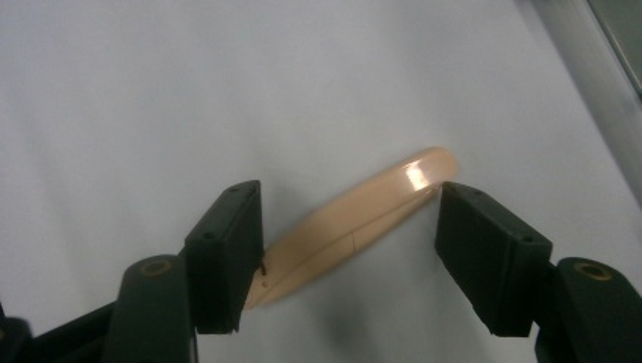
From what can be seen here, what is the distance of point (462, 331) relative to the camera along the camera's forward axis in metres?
0.105

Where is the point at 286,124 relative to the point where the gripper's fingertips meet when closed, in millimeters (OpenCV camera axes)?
(-20, -26, 0)

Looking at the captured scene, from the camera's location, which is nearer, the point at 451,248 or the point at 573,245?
the point at 451,248

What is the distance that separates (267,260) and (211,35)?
3.20 inches

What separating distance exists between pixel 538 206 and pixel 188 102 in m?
0.123

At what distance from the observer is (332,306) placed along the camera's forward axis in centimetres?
10.8

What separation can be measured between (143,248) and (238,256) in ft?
0.196

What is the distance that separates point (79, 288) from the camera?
4.41 inches

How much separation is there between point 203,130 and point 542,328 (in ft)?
0.354

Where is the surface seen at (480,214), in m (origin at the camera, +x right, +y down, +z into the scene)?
(0.036, 0.007, 0.073)

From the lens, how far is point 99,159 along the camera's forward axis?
4.53 inches

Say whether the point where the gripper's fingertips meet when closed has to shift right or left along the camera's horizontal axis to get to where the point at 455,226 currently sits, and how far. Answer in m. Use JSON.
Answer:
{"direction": "right", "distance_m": 0.025}

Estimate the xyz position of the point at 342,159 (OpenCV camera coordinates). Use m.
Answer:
(0.008, -0.007, 0.111)

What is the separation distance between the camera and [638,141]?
4.22 inches

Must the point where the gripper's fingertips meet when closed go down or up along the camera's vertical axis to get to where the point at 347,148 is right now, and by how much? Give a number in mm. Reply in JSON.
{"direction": "up", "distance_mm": 17}

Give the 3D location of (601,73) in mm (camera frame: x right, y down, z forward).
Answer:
(94, -36, 109)

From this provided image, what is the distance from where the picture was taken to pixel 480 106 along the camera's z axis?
0.110 metres

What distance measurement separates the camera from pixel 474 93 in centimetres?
11.1

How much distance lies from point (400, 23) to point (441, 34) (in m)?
0.014

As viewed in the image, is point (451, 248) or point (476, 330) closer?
point (451, 248)

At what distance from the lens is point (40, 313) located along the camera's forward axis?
11.2cm

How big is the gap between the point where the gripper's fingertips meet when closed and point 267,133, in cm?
3.5

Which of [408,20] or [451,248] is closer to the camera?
[451,248]

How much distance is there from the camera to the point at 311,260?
0.107 metres

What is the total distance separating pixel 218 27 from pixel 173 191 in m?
0.060
